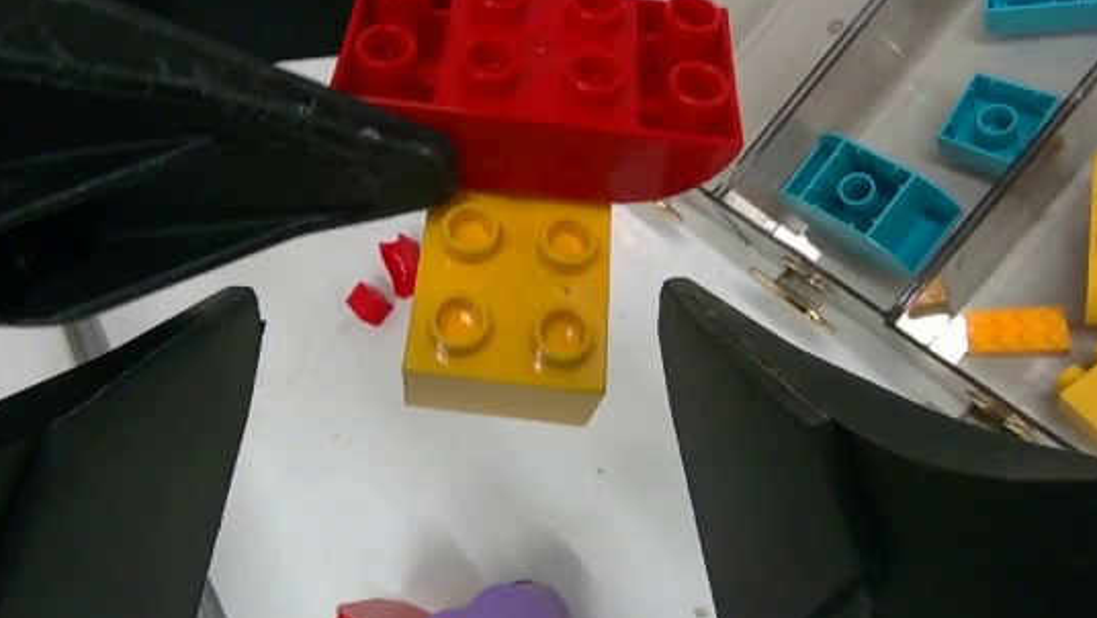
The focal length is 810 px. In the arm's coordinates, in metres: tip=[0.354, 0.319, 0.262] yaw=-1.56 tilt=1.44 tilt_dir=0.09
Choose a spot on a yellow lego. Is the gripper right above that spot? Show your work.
Yellow lego: at (512, 291)
Spot straight below the gripper: (776, 498)
Error right in the picture ≈ 0.017 m, ignoring height (the point only appears left of the landing spot because of the viewpoint)
Error up in the picture ≈ -0.007 m, ignoring height (the point only appears above the landing spot because of the viewpoint)
Picture right, in the arm's axes = (cos(yaw), sin(yaw)) = (cos(-1.56), sin(-1.56)) = (0.011, -1.000)
Picture up, in the arm's axes = (-sin(yaw), cos(yaw)) = (1.000, 0.011)
Move = error right × picture right + error up × picture up = 0.017 × (0.011, -1.000) + (-0.007) × (1.000, 0.011) = (-0.007, -0.017) m
Goal = tip + move = (0.354, 0.319) + (-0.007, -0.017) = (0.347, 0.302) m
Distance to move = √((-0.007)² + (-0.017)²) = 0.018 m
Lined up (within 0.02 m)? 0.018 < 0.02, so yes
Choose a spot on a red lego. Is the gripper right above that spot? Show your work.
Red lego: at (590, 95)
Spot straight below the gripper: (776, 498)
Error right in the picture ≈ 0.038 m, ignoring height (the point only appears left of the landing spot because of the viewpoint)
Error up in the picture ≈ 0.016 m
Picture right, in the arm's axes = (cos(yaw), sin(yaw)) = (cos(-1.56), sin(-1.56)) = (0.011, -1.000)
Picture up, in the arm's axes = (-sin(yaw), cos(yaw)) = (1.000, 0.011)
Move = error right × picture right + error up × picture up = 0.038 × (0.011, -1.000) + 0.016 × (1.000, 0.011) = (0.016, -0.038) m
Goal = tip + move = (0.354, 0.319) + (0.016, -0.038) = (0.370, 0.281) m
Distance to move = √(0.016² + (-0.038)²) = 0.041 m
Lined up (within 0.02 m)? 0.041 ≥ 0.02, so no
